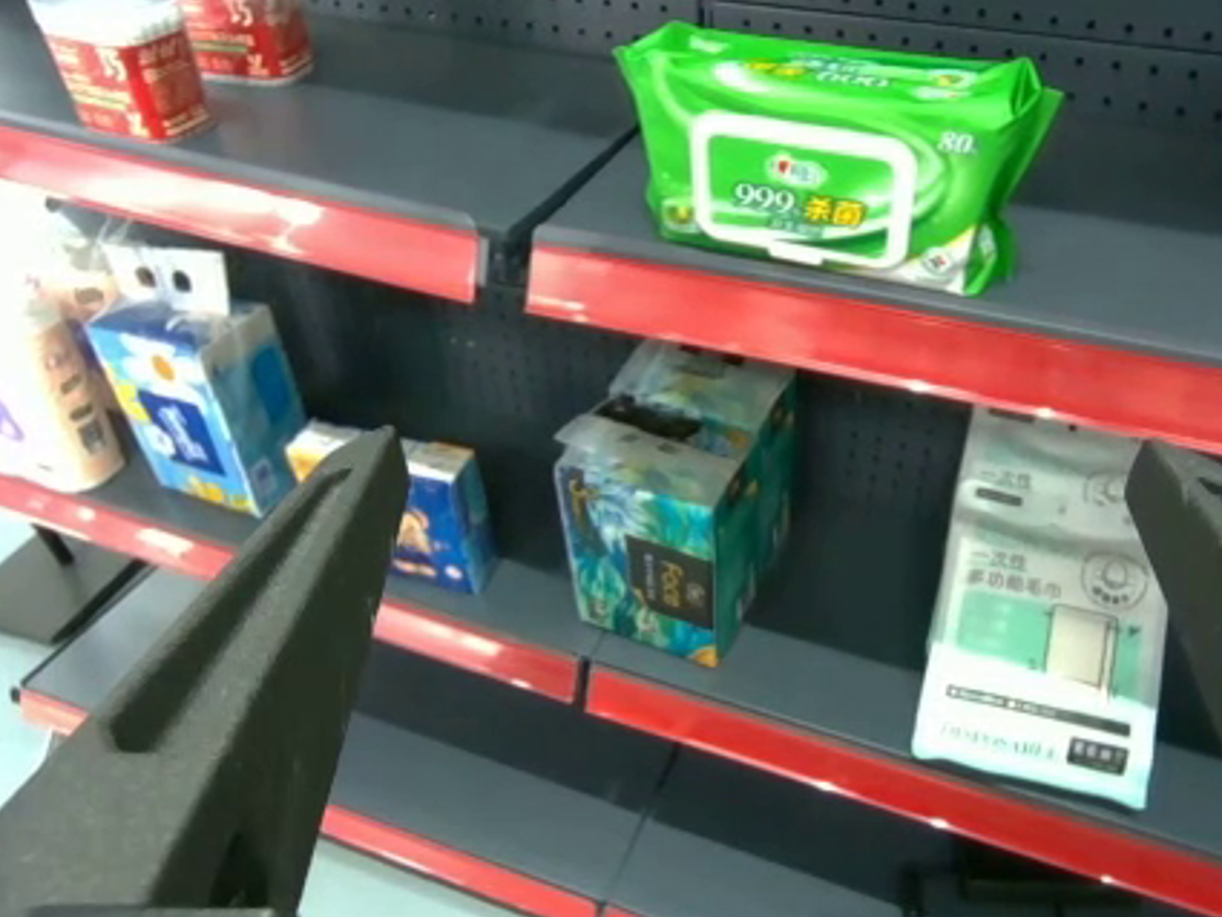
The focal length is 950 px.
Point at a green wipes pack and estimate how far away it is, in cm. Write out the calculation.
Pixel: (835, 150)
Opposite edges: (642, 141), (1019, 179)
Size in the image = sqrt((1019 - 642)^2 + (179 - 141)^2) = 379 px
Actual size ≈ 18.9 cm
Depth = focal length * actual size / size in the image = 950 * 18.9 / 379 = 47.4 cm
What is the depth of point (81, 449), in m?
0.89
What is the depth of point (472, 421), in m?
0.96
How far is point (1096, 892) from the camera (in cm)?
100.7
